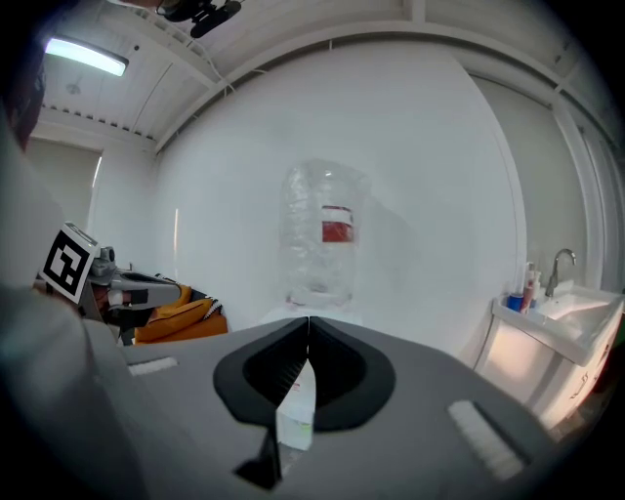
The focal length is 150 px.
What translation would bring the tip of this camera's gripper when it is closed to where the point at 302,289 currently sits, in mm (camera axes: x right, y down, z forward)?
(-13, 89, 360)

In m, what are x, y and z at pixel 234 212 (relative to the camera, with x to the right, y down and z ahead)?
(-0.519, -0.235, 0.971)

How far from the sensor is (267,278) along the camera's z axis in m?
0.857

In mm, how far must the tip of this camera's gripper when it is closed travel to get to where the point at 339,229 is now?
352

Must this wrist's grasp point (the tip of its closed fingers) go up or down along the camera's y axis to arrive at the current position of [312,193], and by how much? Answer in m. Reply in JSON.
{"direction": "up", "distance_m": 0.213}

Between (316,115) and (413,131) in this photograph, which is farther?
(316,115)

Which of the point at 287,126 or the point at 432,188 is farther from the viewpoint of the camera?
the point at 287,126

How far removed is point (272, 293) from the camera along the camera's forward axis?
84.1 centimetres

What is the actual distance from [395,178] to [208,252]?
4.523 feet

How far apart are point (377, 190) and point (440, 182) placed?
0.324 meters

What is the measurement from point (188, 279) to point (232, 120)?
160.7 centimetres

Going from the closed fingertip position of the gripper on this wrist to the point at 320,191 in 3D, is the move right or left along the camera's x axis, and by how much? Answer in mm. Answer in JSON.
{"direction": "right", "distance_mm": 45}

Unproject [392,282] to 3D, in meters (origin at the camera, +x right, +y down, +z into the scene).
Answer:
(0.388, 0.172, 0.622)

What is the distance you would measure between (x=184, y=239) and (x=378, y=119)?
190.1 centimetres

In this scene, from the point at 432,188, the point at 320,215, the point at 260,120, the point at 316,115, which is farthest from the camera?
the point at 260,120

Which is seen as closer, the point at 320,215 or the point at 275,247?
the point at 320,215

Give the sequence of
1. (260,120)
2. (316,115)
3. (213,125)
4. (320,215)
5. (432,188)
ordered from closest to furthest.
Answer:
1. (320,215)
2. (432,188)
3. (316,115)
4. (260,120)
5. (213,125)

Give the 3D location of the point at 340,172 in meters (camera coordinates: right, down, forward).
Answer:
(0.103, -0.237, 0.445)

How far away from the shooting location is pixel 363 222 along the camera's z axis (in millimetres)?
672

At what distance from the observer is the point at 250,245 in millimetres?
908

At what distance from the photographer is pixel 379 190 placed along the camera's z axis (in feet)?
2.116

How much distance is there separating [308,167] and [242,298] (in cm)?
90.2

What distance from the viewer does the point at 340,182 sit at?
0.440m

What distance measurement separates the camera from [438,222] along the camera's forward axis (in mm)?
545

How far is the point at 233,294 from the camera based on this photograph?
3.160 feet

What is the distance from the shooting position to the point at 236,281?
3.124 ft

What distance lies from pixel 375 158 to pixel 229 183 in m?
1.017
